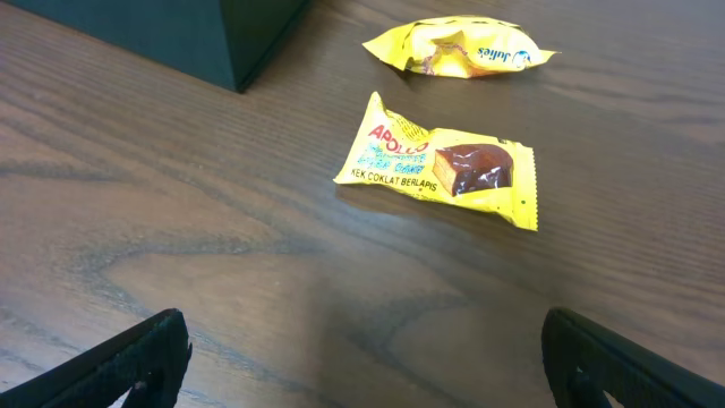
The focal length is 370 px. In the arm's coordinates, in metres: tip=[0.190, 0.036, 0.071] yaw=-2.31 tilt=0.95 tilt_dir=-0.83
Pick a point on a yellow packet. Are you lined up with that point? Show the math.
Yellow packet: at (469, 170)
Spot straight below the gripper: (334, 368)
Error right in the image: about 0.066 m
Error up in the image: about 0.095 m
Image right, in the arm's axes = (cos(yaw), sin(yaw)) = (cos(-2.31), sin(-2.31)) = (-0.674, -0.739)
Image up, in the arm's axes = (-sin(yaw), cos(yaw)) = (0.739, -0.674)
Move = error right * image right + error up * image up = 0.066 * (-0.674, -0.739) + 0.095 * (0.739, -0.674) = (0.026, -0.113) m
New position = tip + move = (0.190, 0.036) + (0.026, -0.113) = (0.216, -0.077) m
Distance to move = sqrt(0.026^2 + (-0.113)^2) = 0.116 m
Lined up (within 0.02 m)? 0.116 >= 0.02, so no
